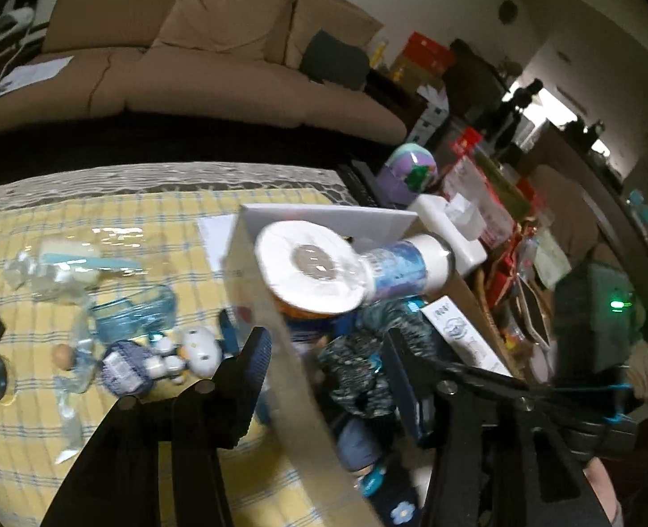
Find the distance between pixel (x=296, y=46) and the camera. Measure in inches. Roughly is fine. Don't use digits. Forty-one inches
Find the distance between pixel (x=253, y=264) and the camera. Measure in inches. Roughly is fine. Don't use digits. Eight inches
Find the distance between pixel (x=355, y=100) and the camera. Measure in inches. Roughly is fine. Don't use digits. Forty-four inches
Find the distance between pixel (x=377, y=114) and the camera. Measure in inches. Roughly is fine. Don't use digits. Forty-five inches
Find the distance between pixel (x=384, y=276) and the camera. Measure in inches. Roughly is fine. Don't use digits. Eleven inches
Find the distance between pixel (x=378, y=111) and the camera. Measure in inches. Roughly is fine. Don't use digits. Forty-six inches
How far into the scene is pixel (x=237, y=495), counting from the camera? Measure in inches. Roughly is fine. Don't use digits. Seven inches
